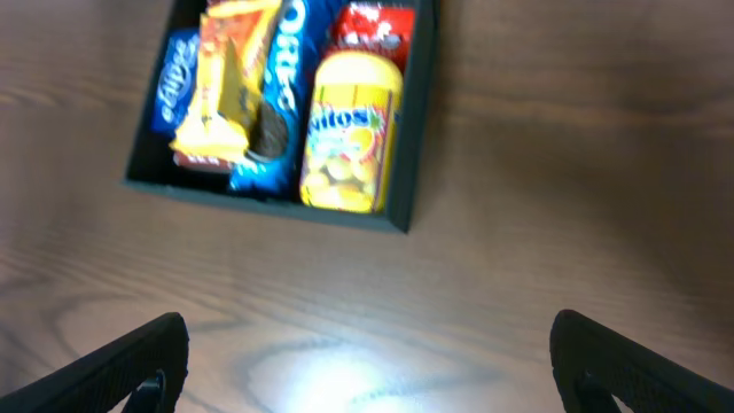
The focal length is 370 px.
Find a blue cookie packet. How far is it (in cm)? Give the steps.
Pixel: (177, 80)
Edge pixels: (164, 133), (190, 29)
Apparent size = sqrt((190 - 164)^2 + (133 - 29)^2) = 107 px
Real size: about 7.9 cm
Distance from the camera = focal length * real size / apparent size = 370 * 7.9 / 107 = 27.3 cm
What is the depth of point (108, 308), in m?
0.339
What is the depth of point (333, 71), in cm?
21.8
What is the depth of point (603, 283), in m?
0.246
